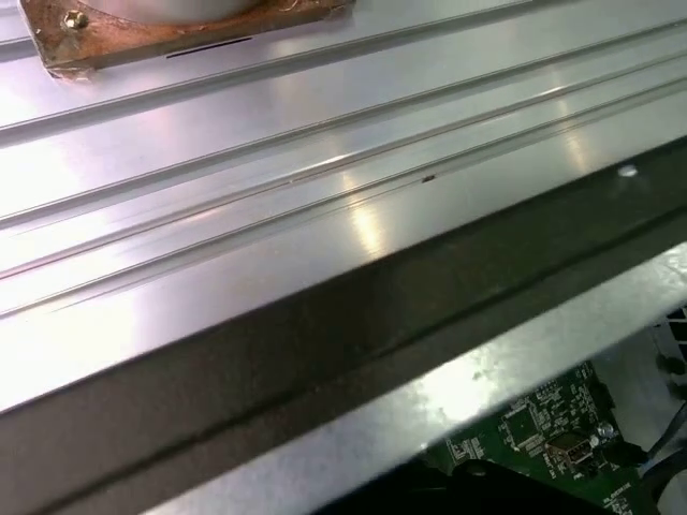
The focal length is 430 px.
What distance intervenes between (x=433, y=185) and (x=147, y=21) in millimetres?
163

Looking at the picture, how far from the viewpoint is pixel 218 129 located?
21.2 centimetres

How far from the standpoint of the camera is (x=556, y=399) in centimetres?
21.0

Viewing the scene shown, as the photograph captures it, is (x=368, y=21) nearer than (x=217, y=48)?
No

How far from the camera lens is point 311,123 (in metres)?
0.22

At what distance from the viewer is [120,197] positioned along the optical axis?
0.20m

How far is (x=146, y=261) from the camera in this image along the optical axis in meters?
0.20

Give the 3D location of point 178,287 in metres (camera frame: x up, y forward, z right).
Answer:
(-0.012, 0.197, -0.075)

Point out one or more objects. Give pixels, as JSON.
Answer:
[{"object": "case wall", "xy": [323, 334]}]

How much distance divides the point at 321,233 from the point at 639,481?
8.06 inches

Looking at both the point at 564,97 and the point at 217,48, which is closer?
the point at 217,48

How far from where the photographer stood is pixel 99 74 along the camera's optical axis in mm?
201

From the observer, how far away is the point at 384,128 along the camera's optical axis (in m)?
0.23

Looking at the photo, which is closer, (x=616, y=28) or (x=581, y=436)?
(x=581, y=436)

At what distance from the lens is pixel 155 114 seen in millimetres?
205

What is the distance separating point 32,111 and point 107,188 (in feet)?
0.16

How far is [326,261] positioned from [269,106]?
0.09 meters

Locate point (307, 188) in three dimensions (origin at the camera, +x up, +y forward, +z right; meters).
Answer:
(0.038, 0.219, -0.017)
